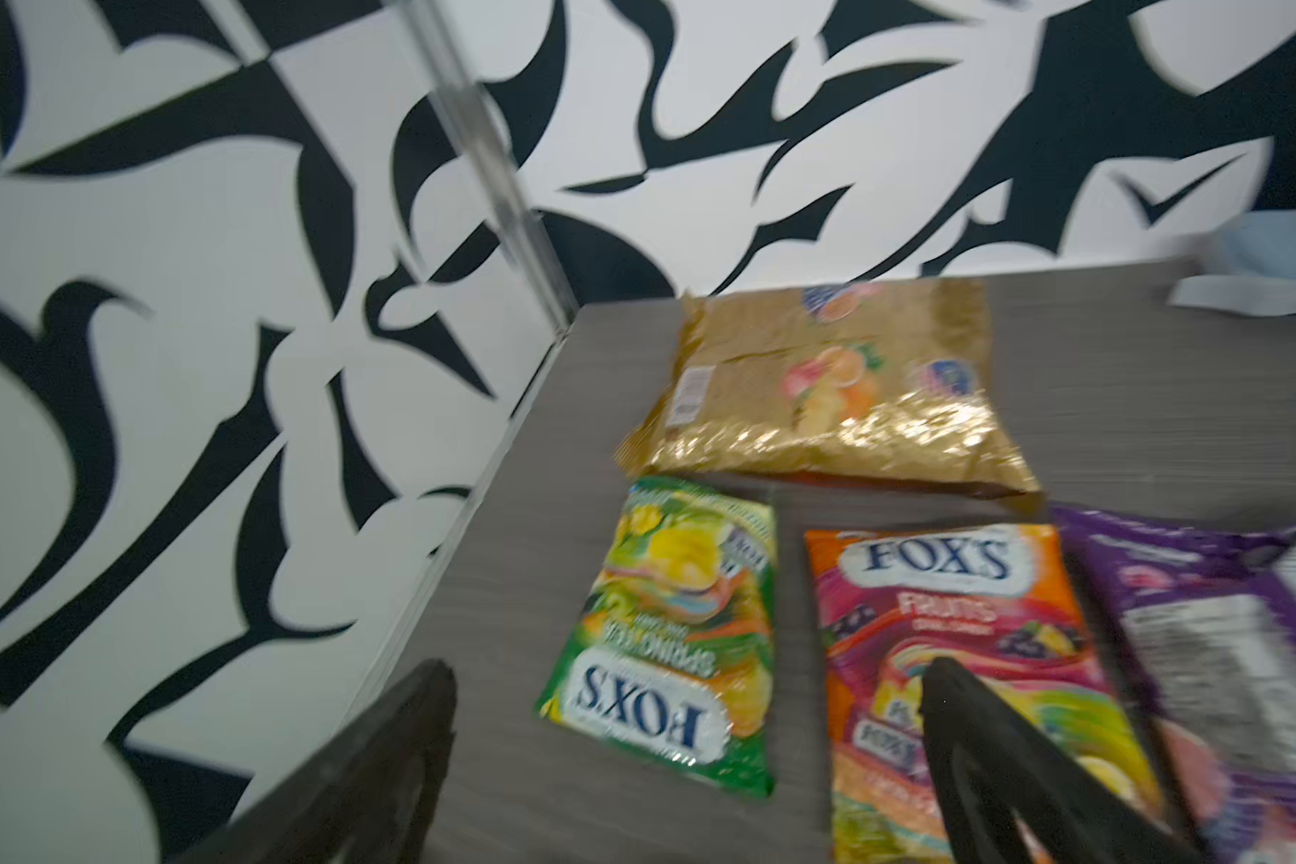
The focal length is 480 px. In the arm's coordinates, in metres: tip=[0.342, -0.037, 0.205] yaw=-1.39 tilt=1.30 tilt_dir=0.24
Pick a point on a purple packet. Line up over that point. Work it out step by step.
Purple packet: at (1233, 610)
Going straight down, the gripper lands at: (764, 852)
Error right in the image ≈ 0.230 m
Error up in the image ≈ 0.071 m
Image right, in the arm's axes = (cos(yaw), sin(yaw)) = (cos(-1.39), sin(-1.39)) = (0.180, -0.984)
Image up, in the arm's axes = (-sin(yaw), cos(yaw)) = (0.984, 0.180)
Move = error right · image right + error up · image up = 0.230 · (0.180, -0.984) + 0.071 · (0.984, 0.180) = (0.111, -0.214) m
New position = tip + move = (0.342, -0.037) + (0.111, -0.214) = (0.453, -0.251) m
Distance to move = √(0.111² + (-0.214)²) = 0.241 m
Lined up before moving (within 0.02 m)? 0.241 ≥ 0.02, so no
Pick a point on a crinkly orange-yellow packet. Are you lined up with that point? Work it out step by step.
Crinkly orange-yellow packet: at (964, 595)
Going straight down, the gripper lands at: (764, 852)
Error right in the image ≈ 0.119 m
Error up in the image ≈ 0.090 m
Image right, in the arm's axes = (cos(yaw), sin(yaw)) = (cos(-1.39), sin(-1.39)) = (0.180, -0.984)
Image up, in the arm's axes = (-sin(yaw), cos(yaw)) = (0.984, 0.180)
Move = error right · image right + error up · image up = 0.119 · (0.180, -0.984) + 0.090 · (0.984, 0.180) = (0.110, -0.101) m
New position = tip + move = (0.342, -0.037) + (0.110, -0.101) = (0.452, -0.138) m
Distance to move = √(0.110² + (-0.101)²) = 0.149 m
Lined up (within 0.02 m)? 0.149 ≥ 0.02, so no
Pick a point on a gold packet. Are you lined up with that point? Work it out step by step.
Gold packet: at (830, 379)
Going straight down, the gripper lands at: (764, 852)
Error right in the image ≈ 0.079 m
Error up in the image ≈ 0.213 m
Image right, in the arm's axes = (cos(yaw), sin(yaw)) = (cos(-1.39), sin(-1.39)) = (0.180, -0.984)
Image up, in the arm's axes = (-sin(yaw), cos(yaw)) = (0.984, 0.180)
Move = error right · image right + error up · image up = 0.079 · (0.180, -0.984) + 0.213 · (0.984, 0.180) = (0.224, -0.039) m
New position = tip + move = (0.342, -0.037) + (0.224, -0.039) = (0.566, -0.076) m
Distance to move = √(0.224² + (-0.039)²) = 0.227 m
Lined up (within 0.02 m)? 0.227 ≥ 0.02, so no
